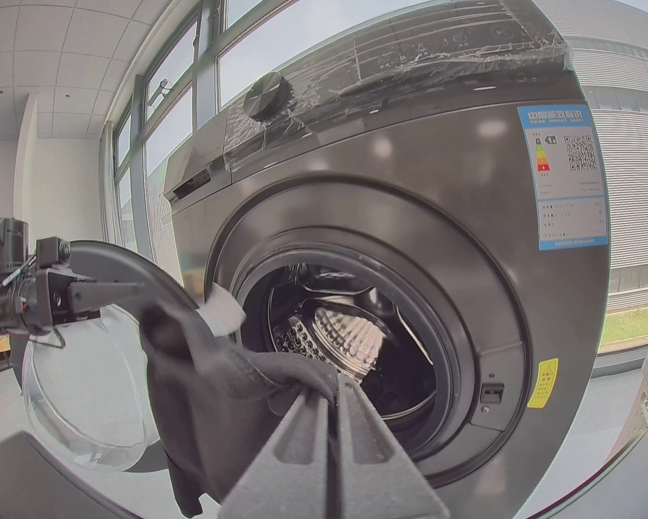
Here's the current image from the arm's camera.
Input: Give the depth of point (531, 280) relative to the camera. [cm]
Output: 13.4 centimetres
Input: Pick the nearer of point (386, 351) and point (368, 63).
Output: point (368, 63)
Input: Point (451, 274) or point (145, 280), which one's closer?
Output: point (451, 274)
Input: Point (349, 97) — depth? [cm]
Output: 17.1 centimetres
